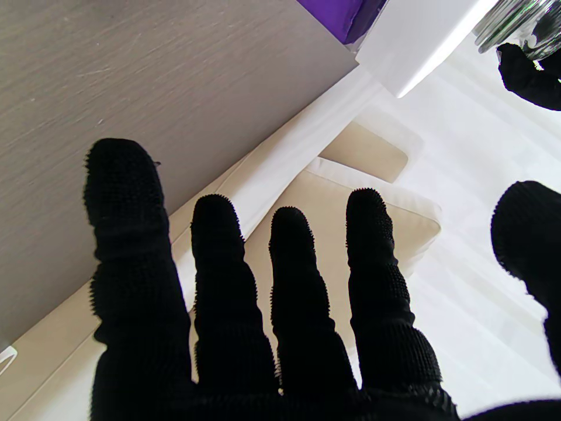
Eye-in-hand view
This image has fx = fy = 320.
Operator: which one closer to camera, the spot at pixel (40, 123) or the spot at pixel (523, 215)?
Robot: spot at pixel (523, 215)
Operator: What's the depth of the spot at pixel (297, 129) in this frame? Report lengths in cm. Round it. Leave out the unit.
Robot: 48
Operator: Would the spot at pixel (476, 356) be farther from the viewpoint than the spot at pixel (89, 42)? Reply YES or NO.
Robot: YES.
Operator: Tell me the distance from the viewpoint to the spot at pixel (239, 269). Report lengths in cm. Round it. Leave out the unit.
Robot: 10
Operator: Tell me the distance from the viewpoint to the spot at pixel (54, 237). Report lengths in cm. Round it. Leave out the unit.
Robot: 29
Operator: In three-dimensional space, how far apart are the spot at pixel (297, 129) and the spot at pixel (54, 237)? Report lengths in cm. Round it. Leave out the unit.
Robot: 33
Operator: Using depth, how far is the spot at pixel (40, 123) from the spot at pixel (523, 215)? Report lengths in cm. Round it. Leave out the unit.
Robot: 23
